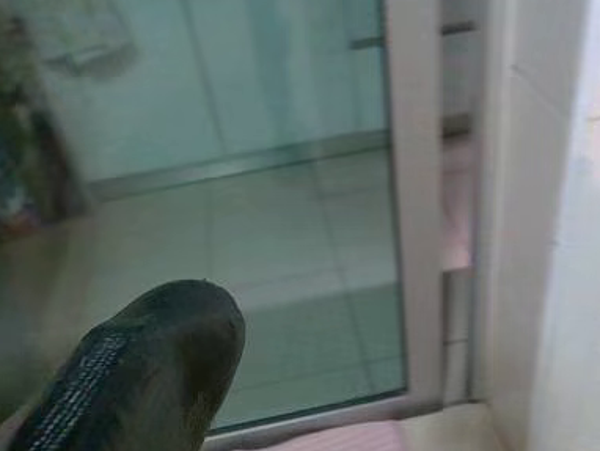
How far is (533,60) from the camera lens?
18.93 inches

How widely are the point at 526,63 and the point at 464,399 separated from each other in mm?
523

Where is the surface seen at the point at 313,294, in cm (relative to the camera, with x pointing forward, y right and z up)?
(82.5, 1.8, -9.0)

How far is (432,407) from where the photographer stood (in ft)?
2.801

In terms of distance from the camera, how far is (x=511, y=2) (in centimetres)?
48.7

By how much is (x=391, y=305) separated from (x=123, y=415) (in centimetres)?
76.4

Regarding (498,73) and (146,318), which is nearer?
(146,318)

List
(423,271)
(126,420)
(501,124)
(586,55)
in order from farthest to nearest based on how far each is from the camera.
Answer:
(423,271) → (501,124) → (586,55) → (126,420)

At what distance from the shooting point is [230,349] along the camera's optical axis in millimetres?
95

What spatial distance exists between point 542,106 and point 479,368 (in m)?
0.457

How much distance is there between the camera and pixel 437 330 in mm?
799

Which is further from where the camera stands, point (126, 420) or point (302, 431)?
point (302, 431)

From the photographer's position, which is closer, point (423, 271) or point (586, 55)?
point (586, 55)

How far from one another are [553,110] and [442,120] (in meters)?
0.153

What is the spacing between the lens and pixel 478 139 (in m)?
0.622

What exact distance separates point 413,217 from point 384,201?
57 millimetres

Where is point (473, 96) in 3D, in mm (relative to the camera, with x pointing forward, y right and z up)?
(597, 165, 123)

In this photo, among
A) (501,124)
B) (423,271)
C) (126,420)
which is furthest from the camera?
(423,271)

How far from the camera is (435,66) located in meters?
0.561

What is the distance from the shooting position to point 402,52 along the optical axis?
554 millimetres

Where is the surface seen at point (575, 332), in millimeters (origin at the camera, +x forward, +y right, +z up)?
(618, 281, -109)

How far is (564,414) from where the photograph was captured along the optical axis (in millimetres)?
736
